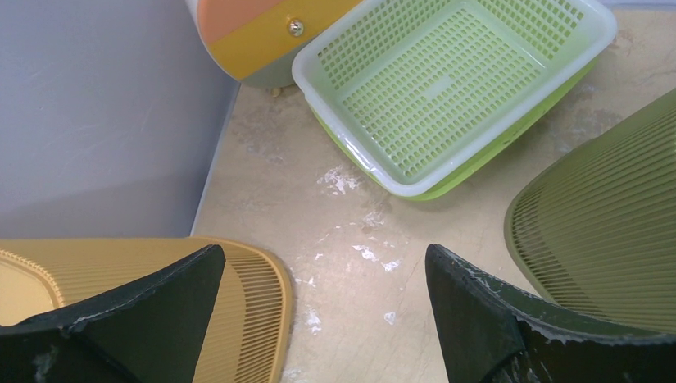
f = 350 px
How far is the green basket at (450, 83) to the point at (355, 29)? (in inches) Roughly 6.6 in.
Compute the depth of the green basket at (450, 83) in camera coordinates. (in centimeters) I'd estimate 54.6 cm.
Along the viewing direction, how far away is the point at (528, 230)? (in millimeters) Roughly 422 mm.
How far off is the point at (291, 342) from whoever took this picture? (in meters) 0.501 m.
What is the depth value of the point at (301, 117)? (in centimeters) It's roughly 59.1 cm from the lens.
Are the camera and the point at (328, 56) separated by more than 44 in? nope
